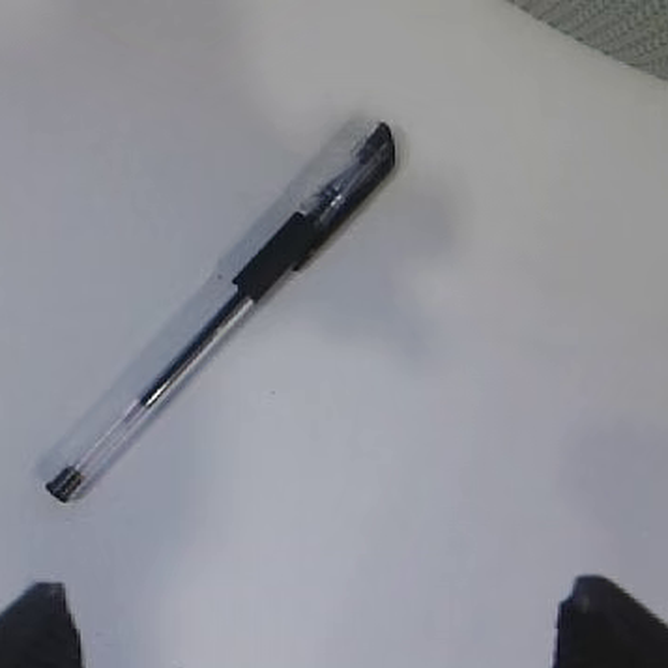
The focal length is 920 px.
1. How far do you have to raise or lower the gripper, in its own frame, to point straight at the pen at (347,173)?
up 2.4 centimetres
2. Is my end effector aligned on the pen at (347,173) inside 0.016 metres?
no
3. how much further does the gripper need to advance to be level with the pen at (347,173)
18.7 centimetres
